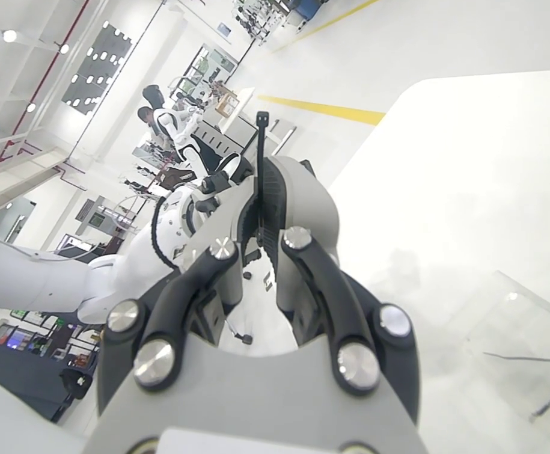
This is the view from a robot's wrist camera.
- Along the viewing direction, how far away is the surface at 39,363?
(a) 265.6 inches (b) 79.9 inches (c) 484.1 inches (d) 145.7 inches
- d
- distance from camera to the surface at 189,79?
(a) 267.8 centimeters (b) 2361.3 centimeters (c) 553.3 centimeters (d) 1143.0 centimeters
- c
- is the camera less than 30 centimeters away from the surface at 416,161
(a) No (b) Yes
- a
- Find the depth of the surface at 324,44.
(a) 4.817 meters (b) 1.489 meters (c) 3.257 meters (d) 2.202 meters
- c
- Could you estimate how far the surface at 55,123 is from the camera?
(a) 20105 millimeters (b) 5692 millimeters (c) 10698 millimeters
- b
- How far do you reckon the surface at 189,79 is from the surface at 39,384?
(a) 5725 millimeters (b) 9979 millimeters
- a
